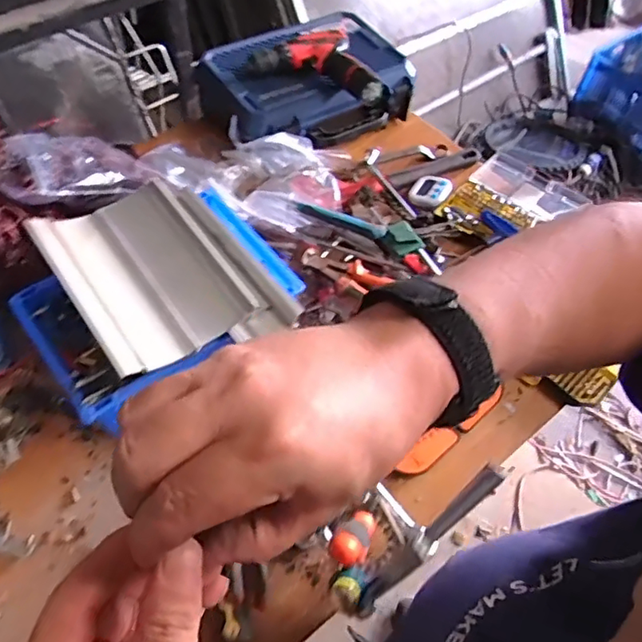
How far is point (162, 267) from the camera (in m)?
0.663
